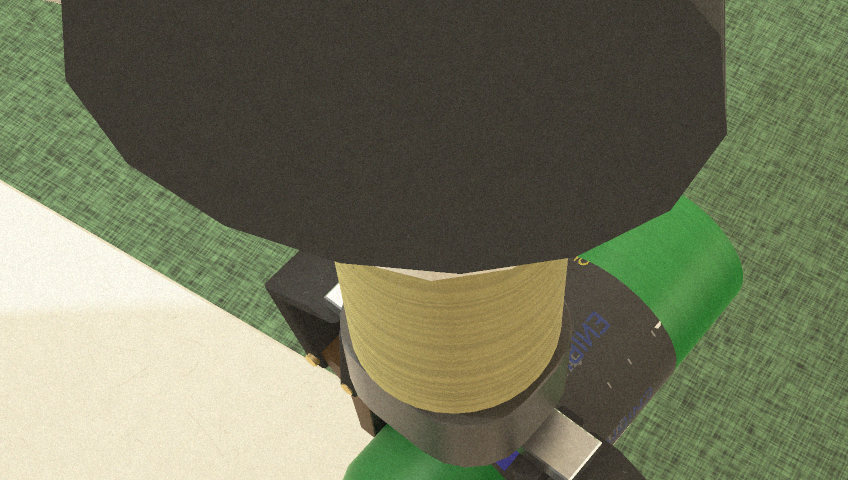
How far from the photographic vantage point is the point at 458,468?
38.1 cm

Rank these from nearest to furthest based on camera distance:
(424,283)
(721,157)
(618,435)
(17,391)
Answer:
1. (424,283)
2. (618,435)
3. (17,391)
4. (721,157)

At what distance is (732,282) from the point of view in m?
0.433

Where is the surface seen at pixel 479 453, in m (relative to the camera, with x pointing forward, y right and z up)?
(0.318, 0.014, -0.053)

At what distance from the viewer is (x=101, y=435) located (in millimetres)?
564

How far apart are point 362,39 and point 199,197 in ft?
0.158

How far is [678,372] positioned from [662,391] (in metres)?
0.032

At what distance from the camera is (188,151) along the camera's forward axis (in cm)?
18.2

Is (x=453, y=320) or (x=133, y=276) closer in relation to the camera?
(x=453, y=320)

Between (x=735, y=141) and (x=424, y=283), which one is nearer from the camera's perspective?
(x=424, y=283)

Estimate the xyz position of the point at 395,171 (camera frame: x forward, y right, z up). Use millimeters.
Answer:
(180, -4, 10)

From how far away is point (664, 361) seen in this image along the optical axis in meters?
0.417

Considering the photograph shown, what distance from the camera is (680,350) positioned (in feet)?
1.388

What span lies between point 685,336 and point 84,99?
0.939 feet

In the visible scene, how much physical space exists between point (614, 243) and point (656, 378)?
46mm

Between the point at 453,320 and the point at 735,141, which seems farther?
the point at 735,141

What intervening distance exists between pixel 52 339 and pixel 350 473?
24.5 centimetres

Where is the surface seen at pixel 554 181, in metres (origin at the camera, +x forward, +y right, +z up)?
(0.178, 0.018, 0.008)

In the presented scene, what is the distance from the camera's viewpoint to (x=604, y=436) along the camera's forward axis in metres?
0.405

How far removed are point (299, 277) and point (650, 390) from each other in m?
0.126

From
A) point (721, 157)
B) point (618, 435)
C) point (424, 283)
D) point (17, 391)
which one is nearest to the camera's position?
point (424, 283)

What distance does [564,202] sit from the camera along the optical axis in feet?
0.598

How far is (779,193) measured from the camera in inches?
63.92
